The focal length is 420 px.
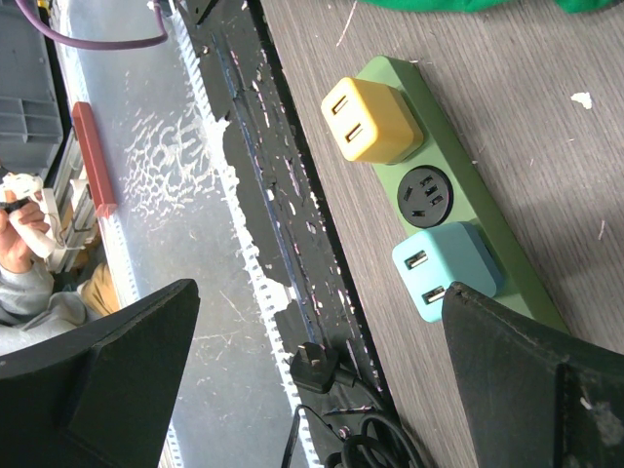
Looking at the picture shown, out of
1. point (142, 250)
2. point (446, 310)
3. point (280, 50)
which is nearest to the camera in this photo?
point (446, 310)

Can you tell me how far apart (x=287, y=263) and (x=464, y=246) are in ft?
0.704

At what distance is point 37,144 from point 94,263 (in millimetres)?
301

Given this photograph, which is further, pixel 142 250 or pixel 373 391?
pixel 142 250

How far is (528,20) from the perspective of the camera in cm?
21.6

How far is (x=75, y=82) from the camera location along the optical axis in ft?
2.710

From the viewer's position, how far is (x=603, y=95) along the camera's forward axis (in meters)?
0.195

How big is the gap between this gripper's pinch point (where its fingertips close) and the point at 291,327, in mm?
255

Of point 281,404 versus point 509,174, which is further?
point 281,404

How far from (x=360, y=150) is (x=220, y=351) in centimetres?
37.1

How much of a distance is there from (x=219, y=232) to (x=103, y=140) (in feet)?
1.306

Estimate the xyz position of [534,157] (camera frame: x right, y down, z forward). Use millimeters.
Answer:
(120, -41, 222)

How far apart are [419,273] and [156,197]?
489mm

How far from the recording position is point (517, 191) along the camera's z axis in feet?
0.757

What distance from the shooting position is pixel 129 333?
101mm

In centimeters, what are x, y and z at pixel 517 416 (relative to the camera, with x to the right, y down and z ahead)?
(4.5, 4.0, 8.9)

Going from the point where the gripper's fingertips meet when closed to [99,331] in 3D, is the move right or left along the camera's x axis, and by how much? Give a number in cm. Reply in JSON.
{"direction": "left", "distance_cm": 5.0}

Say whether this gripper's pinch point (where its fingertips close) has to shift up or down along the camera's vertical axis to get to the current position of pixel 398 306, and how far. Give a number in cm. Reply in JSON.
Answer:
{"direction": "down", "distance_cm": 3.3}

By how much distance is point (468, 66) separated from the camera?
0.798ft

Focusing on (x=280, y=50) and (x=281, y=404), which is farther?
(x=281, y=404)

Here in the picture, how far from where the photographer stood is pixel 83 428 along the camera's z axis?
0.082 m

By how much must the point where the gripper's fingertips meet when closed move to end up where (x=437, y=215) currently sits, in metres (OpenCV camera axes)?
(0.069, -0.030, 0.086)

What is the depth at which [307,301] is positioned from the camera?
37.7cm

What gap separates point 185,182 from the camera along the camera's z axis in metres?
0.523

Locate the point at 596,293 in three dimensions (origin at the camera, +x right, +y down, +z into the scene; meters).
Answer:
(0.144, 0.030, 0.207)

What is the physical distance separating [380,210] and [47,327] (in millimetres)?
1003

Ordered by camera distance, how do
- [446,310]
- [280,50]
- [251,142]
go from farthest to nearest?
1. [251,142]
2. [280,50]
3. [446,310]
